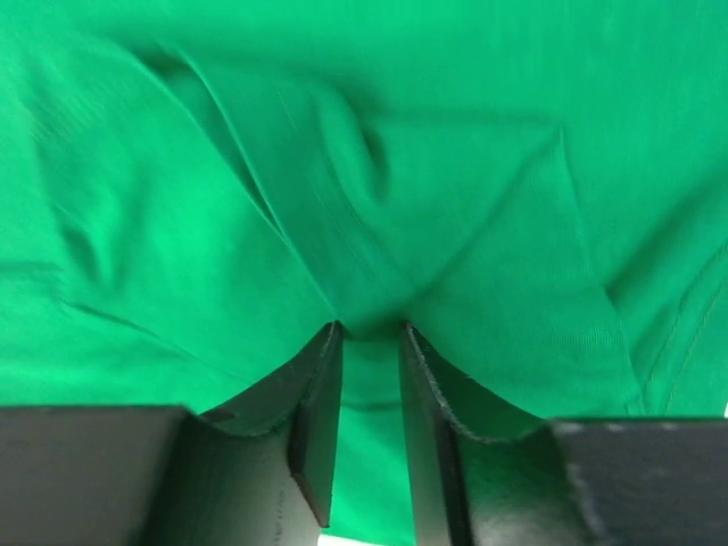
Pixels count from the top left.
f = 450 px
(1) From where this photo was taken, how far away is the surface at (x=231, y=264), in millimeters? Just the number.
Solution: 157
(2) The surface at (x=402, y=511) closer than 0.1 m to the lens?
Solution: no
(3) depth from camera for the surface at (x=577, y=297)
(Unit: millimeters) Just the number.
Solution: 142
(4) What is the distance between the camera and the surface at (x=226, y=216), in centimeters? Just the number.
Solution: 15.0
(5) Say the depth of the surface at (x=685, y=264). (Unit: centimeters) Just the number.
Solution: 13.3
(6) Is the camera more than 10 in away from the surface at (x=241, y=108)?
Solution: no
